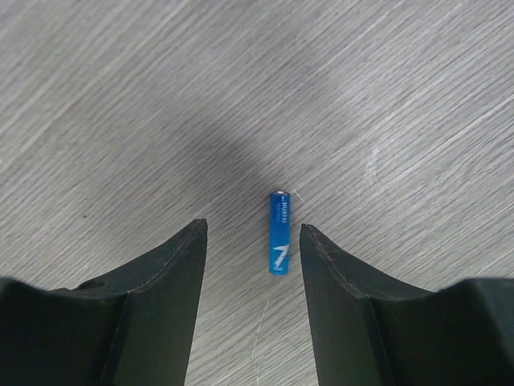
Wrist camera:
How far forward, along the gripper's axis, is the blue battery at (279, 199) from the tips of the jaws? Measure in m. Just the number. 0.018
